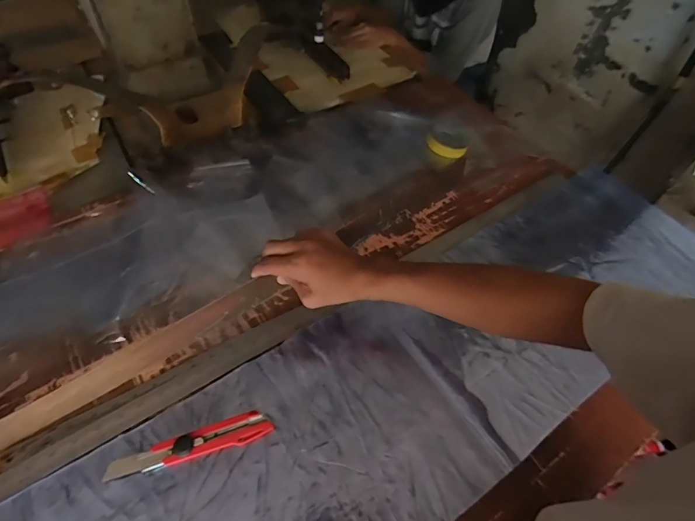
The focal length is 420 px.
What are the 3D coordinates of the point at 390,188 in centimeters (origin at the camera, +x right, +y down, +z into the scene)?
(7.8, -13.2, 76.0)

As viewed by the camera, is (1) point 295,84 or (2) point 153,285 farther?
(1) point 295,84

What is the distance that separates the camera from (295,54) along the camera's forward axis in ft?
3.642

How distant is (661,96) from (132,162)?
4.084 ft

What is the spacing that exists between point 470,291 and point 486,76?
1262 millimetres

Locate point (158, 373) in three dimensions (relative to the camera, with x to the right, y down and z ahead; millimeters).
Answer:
(-254, 152, 560)

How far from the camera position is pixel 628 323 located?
33.3 centimetres

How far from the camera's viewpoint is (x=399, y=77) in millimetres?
1063

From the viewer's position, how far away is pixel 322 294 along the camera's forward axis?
1.538 feet

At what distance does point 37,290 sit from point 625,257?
94.5 cm

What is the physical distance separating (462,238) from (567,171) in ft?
1.011

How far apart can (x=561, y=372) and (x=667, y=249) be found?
358mm

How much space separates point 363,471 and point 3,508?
0.395m

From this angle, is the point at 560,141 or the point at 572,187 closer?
the point at 572,187

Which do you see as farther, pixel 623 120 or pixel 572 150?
pixel 572 150

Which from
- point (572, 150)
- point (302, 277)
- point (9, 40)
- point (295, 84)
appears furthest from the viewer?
point (572, 150)

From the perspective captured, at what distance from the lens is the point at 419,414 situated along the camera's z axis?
0.528 m

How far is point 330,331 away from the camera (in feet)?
1.916

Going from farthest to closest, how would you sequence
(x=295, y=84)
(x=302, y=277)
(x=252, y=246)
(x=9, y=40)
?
(x=9, y=40)
(x=295, y=84)
(x=252, y=246)
(x=302, y=277)

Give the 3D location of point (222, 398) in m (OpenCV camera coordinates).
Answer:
(-0.160, 0.176, 0.531)

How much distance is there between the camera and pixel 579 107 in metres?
1.312

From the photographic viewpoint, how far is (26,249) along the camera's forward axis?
66.5 cm

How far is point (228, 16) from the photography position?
1.212 metres
